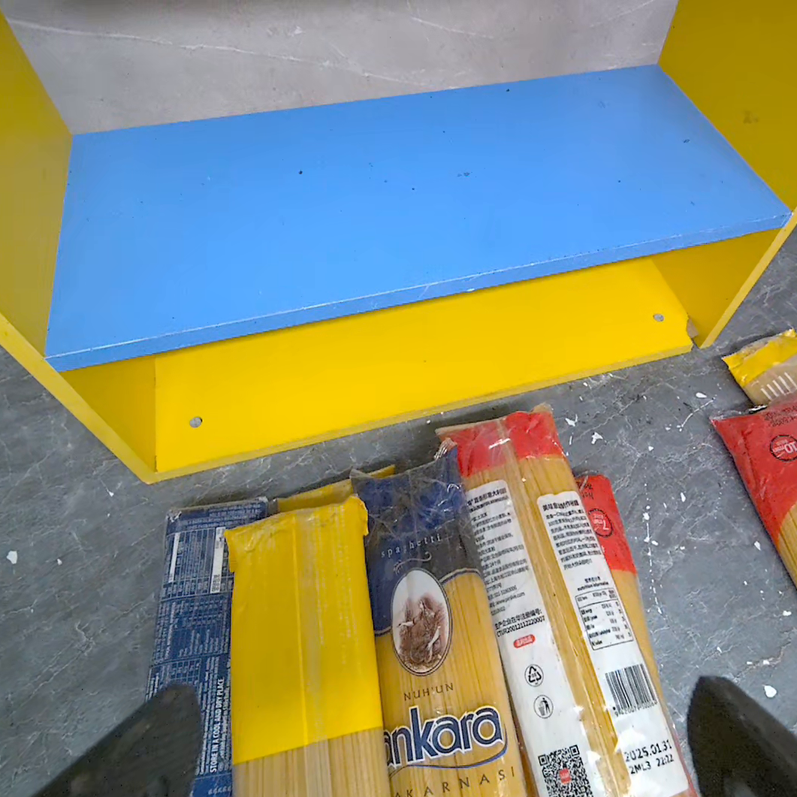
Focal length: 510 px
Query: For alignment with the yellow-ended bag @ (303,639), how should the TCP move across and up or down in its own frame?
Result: left by 8.0 centimeters, then down by 14.3 centimeters
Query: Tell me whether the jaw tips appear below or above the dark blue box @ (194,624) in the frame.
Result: below
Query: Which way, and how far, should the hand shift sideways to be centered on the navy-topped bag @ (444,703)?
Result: right by 0.1 centimeters
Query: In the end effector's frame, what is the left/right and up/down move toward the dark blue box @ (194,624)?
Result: left by 15.2 centimeters, then down by 15.2 centimeters
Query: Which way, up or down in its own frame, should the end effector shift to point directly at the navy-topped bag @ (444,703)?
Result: down
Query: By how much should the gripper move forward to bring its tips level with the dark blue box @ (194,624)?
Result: 16.7 centimeters
